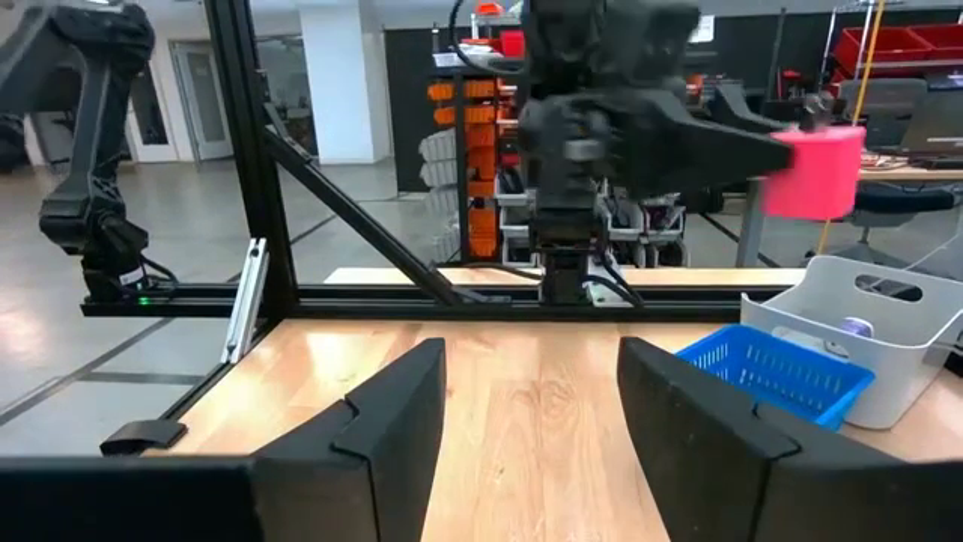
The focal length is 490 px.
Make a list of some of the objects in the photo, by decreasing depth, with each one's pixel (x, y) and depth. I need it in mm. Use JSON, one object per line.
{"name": "red plastic bin", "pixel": [894, 44], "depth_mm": 4041}
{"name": "white plastic bin", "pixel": [441, 202], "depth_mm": 2824}
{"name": "white plastic bin", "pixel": [440, 173], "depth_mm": 2741}
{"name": "white plastic bin", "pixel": [438, 146], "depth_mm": 2691}
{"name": "black office chair", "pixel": [890, 104], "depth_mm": 2342}
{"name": "white plastic bin", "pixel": [912, 342], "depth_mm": 497}
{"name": "black plastic part", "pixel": [134, 437], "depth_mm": 396}
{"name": "blue plastic basket", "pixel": [820, 389], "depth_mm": 388}

